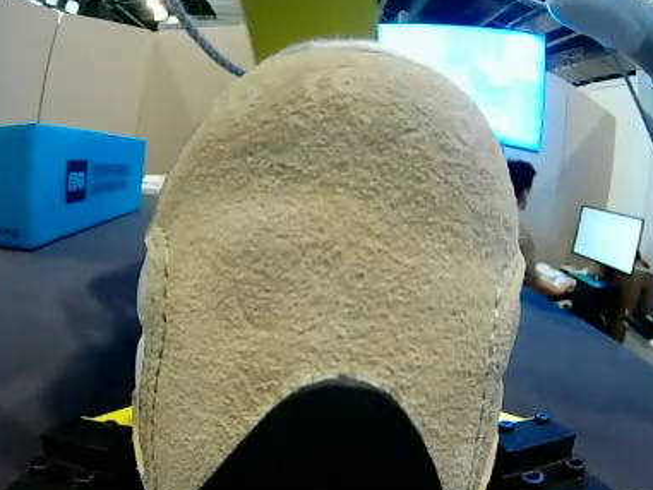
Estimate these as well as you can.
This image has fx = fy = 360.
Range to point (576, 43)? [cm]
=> About 293.5 cm
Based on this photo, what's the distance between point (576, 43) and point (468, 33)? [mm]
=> About 2765 mm
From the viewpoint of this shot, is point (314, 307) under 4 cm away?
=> No
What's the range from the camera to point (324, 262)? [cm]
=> About 6.3 cm
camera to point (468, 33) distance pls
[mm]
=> About 1604 mm
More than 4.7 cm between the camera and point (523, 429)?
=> Yes
